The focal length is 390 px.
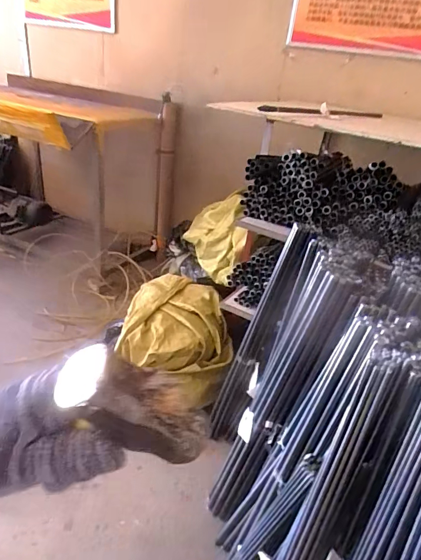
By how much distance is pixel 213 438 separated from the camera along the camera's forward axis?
1456mm

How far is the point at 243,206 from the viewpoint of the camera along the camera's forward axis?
4.405 ft

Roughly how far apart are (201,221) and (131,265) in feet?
2.017

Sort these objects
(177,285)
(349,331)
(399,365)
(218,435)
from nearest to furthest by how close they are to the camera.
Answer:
(399,365), (349,331), (218,435), (177,285)

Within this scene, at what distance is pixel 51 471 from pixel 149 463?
1.262m

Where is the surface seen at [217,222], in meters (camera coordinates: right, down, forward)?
(0.032, -0.277, 1.852)

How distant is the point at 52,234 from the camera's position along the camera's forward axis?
250.0 centimetres

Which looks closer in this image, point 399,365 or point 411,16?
point 399,365

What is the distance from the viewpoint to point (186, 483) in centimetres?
130.8

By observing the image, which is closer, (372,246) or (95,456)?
(95,456)

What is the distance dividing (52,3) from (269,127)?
1705mm

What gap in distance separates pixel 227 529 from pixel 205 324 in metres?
0.692

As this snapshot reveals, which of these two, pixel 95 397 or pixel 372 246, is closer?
pixel 95 397

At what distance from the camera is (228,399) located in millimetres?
1419

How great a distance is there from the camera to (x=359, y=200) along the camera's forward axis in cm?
115.7

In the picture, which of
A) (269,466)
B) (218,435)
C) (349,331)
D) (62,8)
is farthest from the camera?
(62,8)

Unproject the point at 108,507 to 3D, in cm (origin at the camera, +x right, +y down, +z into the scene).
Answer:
(-32.6, 72.9, 123.8)

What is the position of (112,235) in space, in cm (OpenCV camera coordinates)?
(-64.3, -29.0, 252.7)

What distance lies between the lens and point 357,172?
1126mm

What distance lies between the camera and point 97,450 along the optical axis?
0.706ft

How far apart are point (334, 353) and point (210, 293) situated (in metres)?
0.770

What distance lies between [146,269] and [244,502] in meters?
1.617

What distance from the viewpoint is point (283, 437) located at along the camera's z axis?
1.068m
